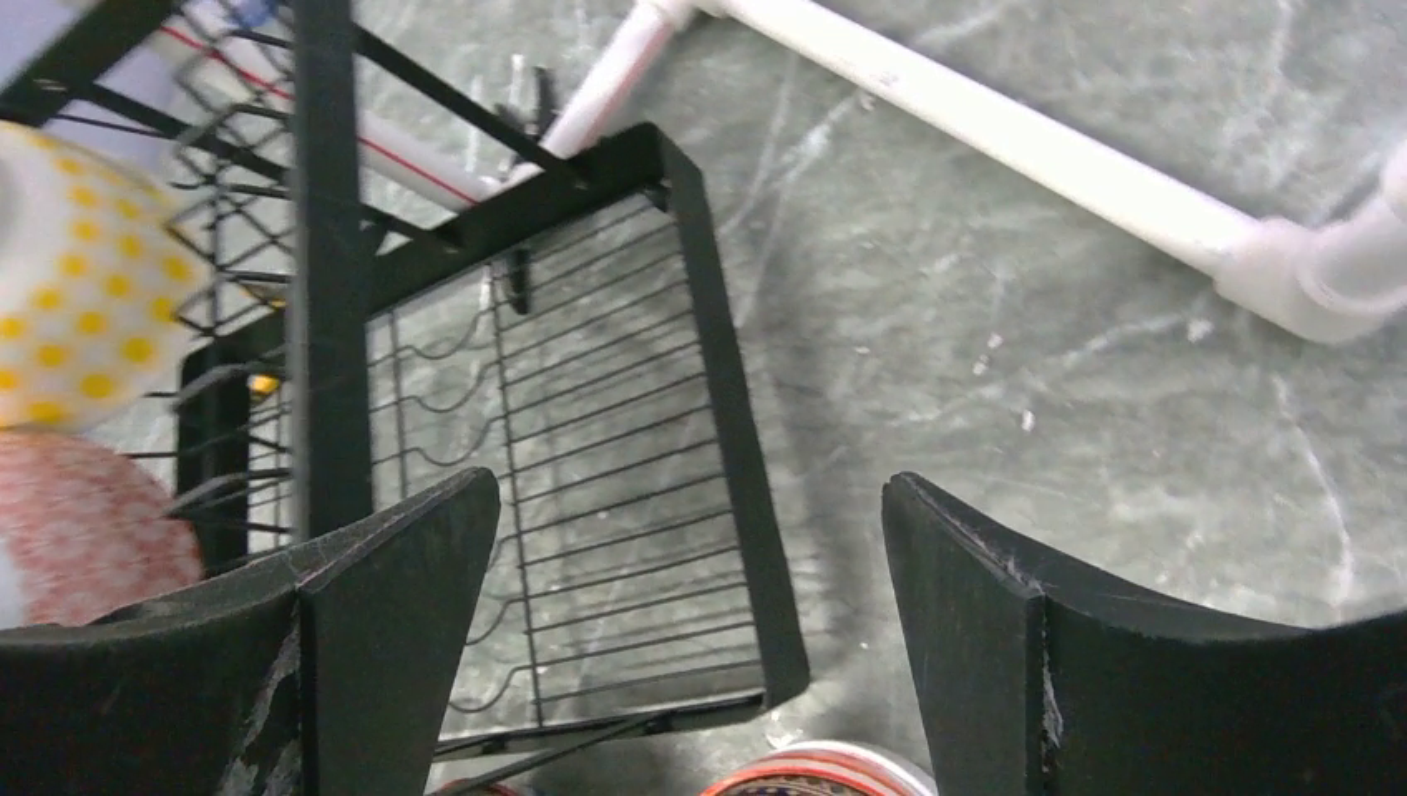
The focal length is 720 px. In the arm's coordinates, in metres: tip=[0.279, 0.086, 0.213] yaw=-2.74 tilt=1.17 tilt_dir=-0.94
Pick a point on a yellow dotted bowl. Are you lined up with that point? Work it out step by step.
Yellow dotted bowl: pixel (100, 274)
Where the gripper would land if lowered straight down: (921, 531)
Error right in the picture ~ -0.196 m
Error up in the picture ~ 0.073 m
Picture right, in the arm's axes = (cos(yaw), sin(yaw)) = (cos(-2.74), sin(-2.74)) = (-0.920, -0.391)
Picture up, in the arm's axes = (-sin(yaw), cos(yaw)) = (0.391, -0.920)
Move = error right * picture right + error up * picture up = -0.196 * (-0.920, -0.391) + 0.073 * (0.391, -0.920) = (0.209, 0.009) m
Goal = tip + move = (0.279, 0.086) + (0.209, 0.009) = (0.488, 0.095) m
Length of the move = sqrt(0.209**2 + 0.009**2) = 0.209 m
Lined up (within 0.02 m)? 0.209 >= 0.02, so no
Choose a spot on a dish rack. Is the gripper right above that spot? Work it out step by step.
Dish rack: pixel (500, 339)
Where the gripper would land if lowered straight down: (921, 531)
Error right in the picture ~ -0.261 m
Error up in the picture ~ 0.129 m
Picture right, in the arm's axes = (cos(yaw), sin(yaw)) = (cos(-2.74), sin(-2.74)) = (-0.920, -0.391)
Picture up, in the arm's axes = (-sin(yaw), cos(yaw)) = (0.391, -0.920)
Move = error right * picture right + error up * picture up = -0.261 * (-0.920, -0.391) + 0.129 * (0.391, -0.920) = (0.291, -0.017) m
Goal = tip + move = (0.279, 0.086) + (0.291, -0.017) = (0.570, 0.069) m
Length of the move = sqrt(0.291**2 + (-0.017)**2) = 0.291 m
Lined up (within 0.02 m)? 0.291 >= 0.02, so no
